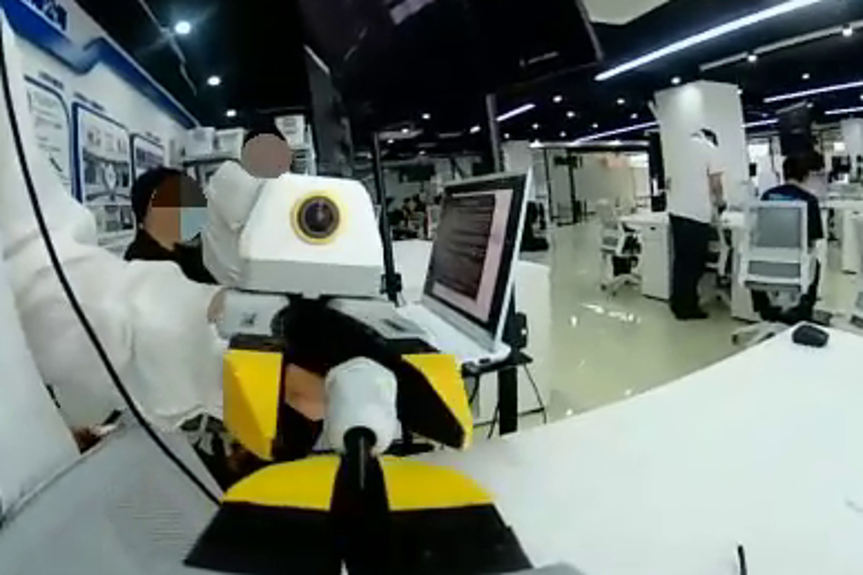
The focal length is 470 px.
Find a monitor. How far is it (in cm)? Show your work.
Position in the image: (482, 212)
Endpoints: (461, 326), (487, 177)
Apparent size = √((487 - 461)² + (326 - 177)²) = 151 px
Real size ≈ 23.7 cm
Distance from the camera = focal length × real size / apparent size = 470 × 23.7 / 151 = 73.8 cm
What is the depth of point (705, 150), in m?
2.918
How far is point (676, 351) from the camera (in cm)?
255.9
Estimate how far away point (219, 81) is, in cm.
451.9
